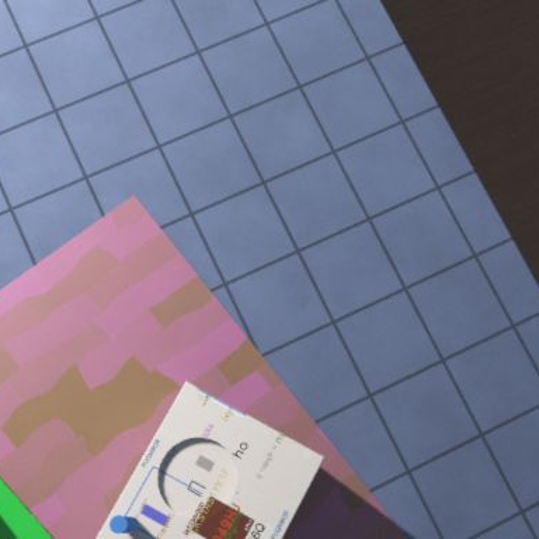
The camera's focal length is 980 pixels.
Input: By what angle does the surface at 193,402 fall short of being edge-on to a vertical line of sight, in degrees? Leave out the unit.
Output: 90
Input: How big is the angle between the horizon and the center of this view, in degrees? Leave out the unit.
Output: 75
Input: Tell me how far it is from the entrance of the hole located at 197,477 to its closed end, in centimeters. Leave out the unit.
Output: 0.4
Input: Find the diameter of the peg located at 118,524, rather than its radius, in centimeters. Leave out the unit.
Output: 1.0
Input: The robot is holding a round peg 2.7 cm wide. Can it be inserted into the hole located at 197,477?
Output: yes
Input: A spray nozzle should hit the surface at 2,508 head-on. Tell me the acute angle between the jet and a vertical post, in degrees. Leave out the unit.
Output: 0
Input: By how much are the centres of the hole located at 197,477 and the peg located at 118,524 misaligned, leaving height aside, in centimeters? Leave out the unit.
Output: 4.8
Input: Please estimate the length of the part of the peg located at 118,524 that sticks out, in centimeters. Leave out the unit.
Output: 6.4
